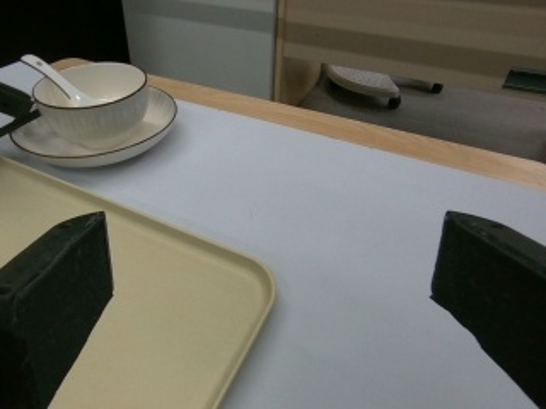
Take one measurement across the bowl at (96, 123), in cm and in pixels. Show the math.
True span ≈ 9.8 cm
Opposite edges: (38, 105), (145, 105)
Span in the image = 145 - 38 = 107 px
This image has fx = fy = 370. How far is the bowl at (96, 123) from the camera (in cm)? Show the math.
Distance = focal length * true span / span in the image = 370 * 9.8 / 107 = 33.9 cm
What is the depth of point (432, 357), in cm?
22.8
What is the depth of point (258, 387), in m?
0.215
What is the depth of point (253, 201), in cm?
34.3
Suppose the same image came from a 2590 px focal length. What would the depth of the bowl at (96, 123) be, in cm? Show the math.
Distance = focal length * true span / span in the image = 2590 * 9.8 / 107 = 237.2 cm
